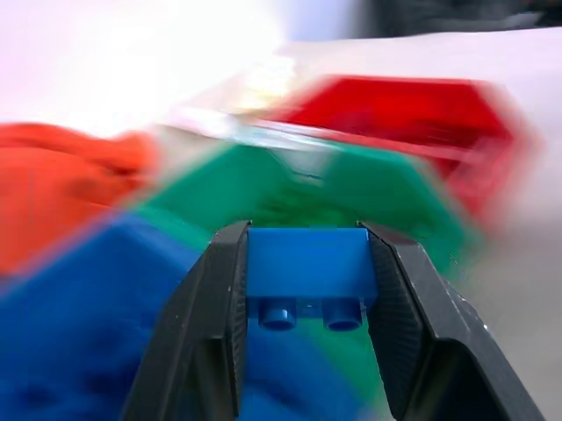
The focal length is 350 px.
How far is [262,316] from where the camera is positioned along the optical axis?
0.09 meters

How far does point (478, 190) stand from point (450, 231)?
0.03 meters

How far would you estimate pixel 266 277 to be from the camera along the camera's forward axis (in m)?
0.09

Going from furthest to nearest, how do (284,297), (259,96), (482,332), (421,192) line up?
(259,96) → (421,192) → (284,297) → (482,332)

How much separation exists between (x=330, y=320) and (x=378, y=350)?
0.043 ft

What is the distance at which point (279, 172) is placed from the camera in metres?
0.30

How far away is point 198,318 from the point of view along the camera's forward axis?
2.44 inches

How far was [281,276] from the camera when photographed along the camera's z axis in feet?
0.28

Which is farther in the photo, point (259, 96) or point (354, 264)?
point (259, 96)

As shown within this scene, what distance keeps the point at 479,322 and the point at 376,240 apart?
30 millimetres

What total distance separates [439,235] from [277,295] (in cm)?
17.1

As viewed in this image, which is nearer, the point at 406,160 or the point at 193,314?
the point at 193,314

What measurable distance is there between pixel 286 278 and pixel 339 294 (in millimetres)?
13

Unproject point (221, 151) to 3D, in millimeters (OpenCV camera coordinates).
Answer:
(-45, -46, 269)

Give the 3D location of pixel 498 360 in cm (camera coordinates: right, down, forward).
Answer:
(3.7, 2.6, 5.8)

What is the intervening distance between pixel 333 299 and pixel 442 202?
0.16 meters

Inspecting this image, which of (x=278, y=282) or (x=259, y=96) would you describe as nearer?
(x=278, y=282)

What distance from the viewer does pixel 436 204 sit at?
0.704 ft

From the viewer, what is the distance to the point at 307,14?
2.689 ft

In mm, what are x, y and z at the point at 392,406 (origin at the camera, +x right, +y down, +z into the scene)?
(23, 41, 71)

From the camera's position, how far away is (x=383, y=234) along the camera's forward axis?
0.09 m

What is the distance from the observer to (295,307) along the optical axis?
8.6 centimetres

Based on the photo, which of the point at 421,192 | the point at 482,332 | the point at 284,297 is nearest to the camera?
the point at 482,332
